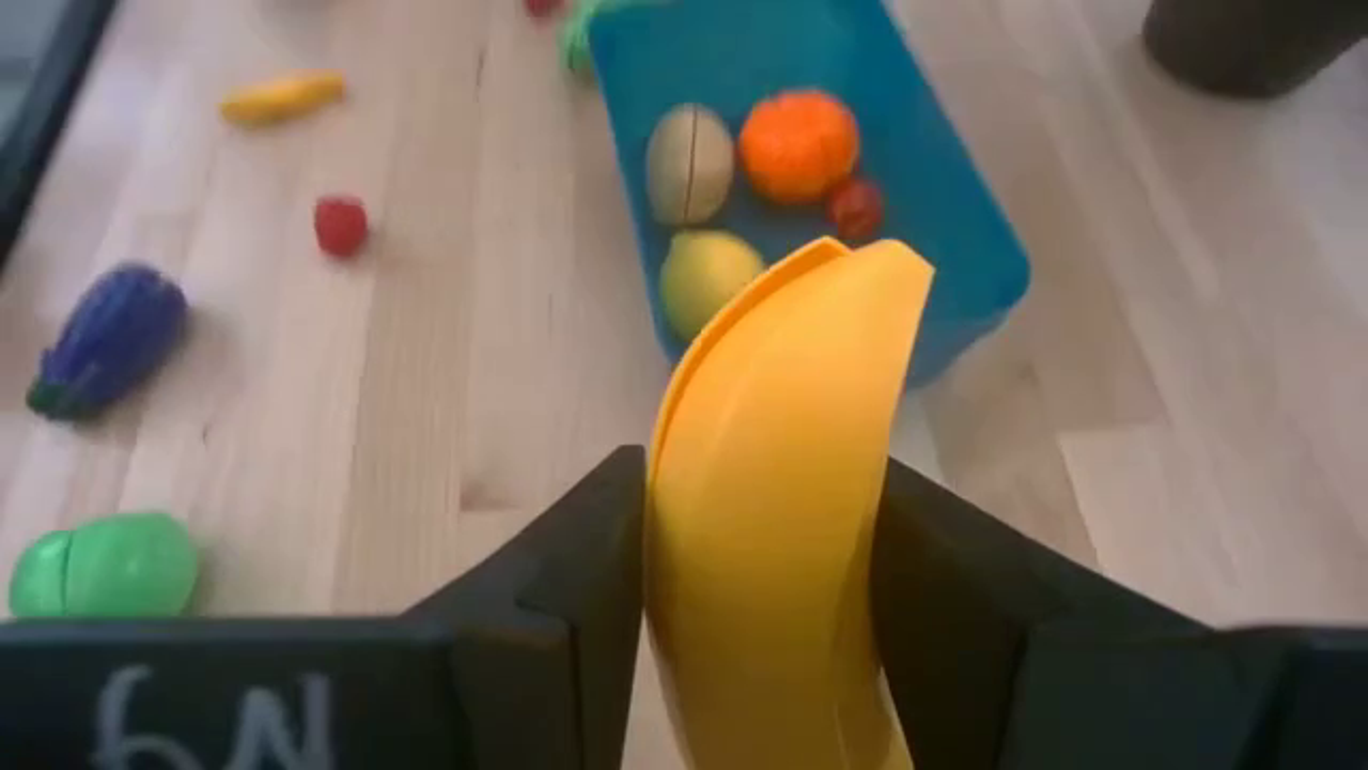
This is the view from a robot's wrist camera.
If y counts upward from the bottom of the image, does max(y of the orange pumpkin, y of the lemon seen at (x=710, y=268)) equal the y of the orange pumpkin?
yes
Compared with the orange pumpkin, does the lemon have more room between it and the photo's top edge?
yes
